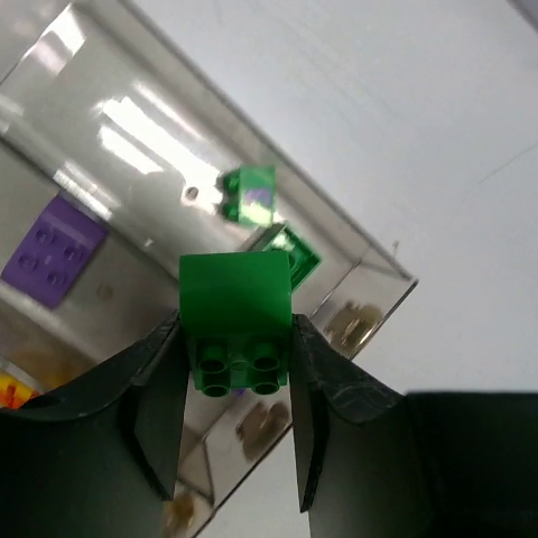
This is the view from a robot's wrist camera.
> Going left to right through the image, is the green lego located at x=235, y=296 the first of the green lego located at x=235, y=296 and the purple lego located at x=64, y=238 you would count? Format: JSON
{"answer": "no"}
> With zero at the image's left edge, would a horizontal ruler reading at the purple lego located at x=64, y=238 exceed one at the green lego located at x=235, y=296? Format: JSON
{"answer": "no"}
